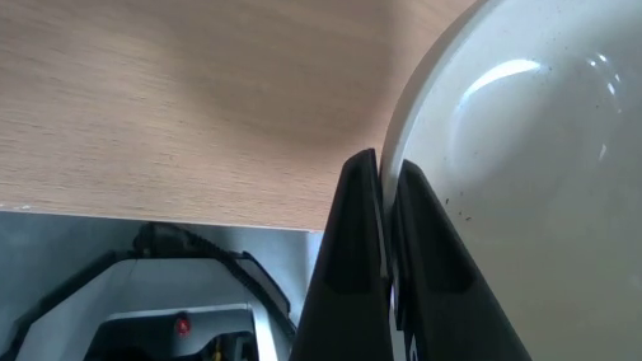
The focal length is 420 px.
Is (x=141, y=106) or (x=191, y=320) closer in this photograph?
(x=141, y=106)

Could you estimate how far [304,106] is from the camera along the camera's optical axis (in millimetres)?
170

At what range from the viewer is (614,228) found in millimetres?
153

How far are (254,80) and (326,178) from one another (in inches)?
2.10

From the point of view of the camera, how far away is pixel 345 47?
0.179m

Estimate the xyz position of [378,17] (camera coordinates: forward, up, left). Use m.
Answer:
(0.188, 0.075, -0.027)

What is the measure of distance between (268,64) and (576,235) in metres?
0.139

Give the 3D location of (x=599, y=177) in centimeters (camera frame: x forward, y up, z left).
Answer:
(15.6, 0.1, -11.1)

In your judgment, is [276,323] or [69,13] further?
[276,323]

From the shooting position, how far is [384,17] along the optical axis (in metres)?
0.191

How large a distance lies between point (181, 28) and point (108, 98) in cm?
3.3

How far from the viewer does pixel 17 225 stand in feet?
2.433

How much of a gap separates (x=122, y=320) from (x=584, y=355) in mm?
668

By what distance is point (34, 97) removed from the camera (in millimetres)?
120

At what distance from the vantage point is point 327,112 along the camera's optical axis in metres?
0.176

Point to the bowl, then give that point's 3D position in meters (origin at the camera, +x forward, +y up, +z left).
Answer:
(556,170), at (0.157, 0.004, -0.094)

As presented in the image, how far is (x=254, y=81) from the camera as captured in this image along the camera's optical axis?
15.6 centimetres
